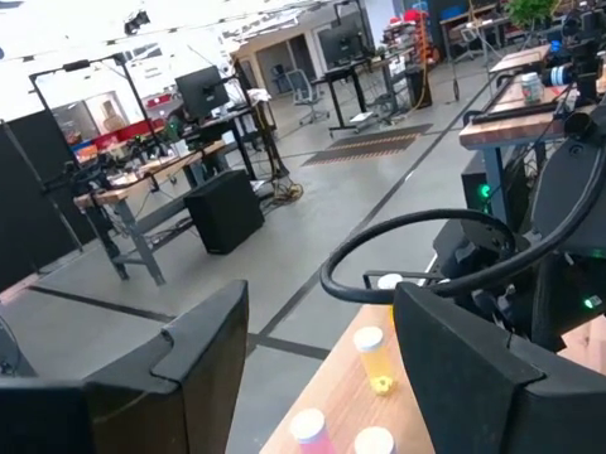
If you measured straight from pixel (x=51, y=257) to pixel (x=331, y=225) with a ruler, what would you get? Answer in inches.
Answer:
123.7
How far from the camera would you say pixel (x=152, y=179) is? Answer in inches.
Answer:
129.8
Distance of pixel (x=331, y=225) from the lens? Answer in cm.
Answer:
332.6
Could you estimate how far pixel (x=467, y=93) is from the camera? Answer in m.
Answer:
5.297
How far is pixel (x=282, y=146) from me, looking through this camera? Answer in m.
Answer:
5.946
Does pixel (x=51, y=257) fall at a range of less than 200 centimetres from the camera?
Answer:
no
